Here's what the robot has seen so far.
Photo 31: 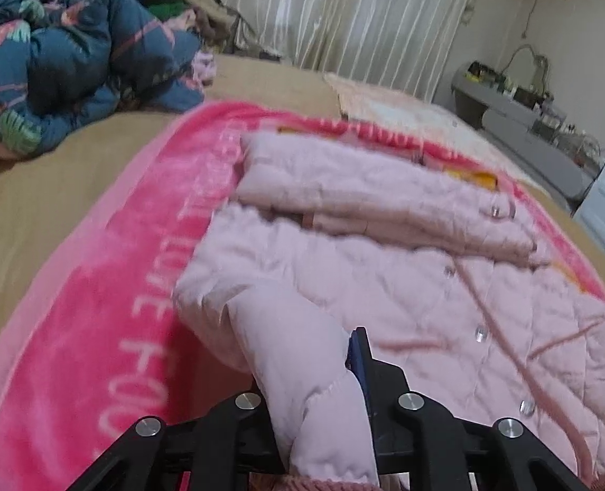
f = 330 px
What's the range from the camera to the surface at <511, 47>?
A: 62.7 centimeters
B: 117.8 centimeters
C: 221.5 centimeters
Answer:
C
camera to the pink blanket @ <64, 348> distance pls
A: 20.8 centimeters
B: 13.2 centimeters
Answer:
A
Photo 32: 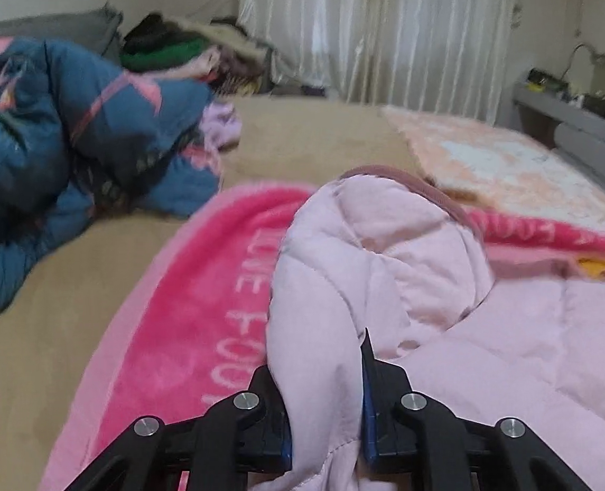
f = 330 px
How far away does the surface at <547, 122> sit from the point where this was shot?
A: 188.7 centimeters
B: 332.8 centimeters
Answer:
A
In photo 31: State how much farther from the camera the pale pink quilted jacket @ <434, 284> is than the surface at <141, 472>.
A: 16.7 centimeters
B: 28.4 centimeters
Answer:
B
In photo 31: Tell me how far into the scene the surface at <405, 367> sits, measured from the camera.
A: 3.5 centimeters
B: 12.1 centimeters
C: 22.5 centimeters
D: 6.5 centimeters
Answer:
C
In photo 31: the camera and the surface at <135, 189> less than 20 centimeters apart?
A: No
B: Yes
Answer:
A
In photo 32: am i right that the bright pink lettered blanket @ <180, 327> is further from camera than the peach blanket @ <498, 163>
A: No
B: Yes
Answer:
A
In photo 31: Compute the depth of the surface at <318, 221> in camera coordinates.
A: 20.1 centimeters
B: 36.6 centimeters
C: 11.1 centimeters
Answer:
B
